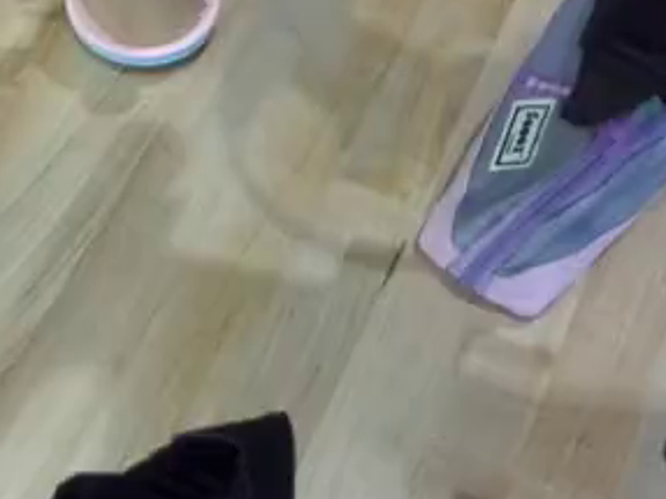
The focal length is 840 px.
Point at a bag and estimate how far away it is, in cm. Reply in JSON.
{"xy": [592, 158], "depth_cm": 34.0}
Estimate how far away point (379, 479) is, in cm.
38.2
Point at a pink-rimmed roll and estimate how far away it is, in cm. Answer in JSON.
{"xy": [142, 5], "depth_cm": 40.8}
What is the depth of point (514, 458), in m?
0.39
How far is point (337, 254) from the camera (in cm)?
41.7
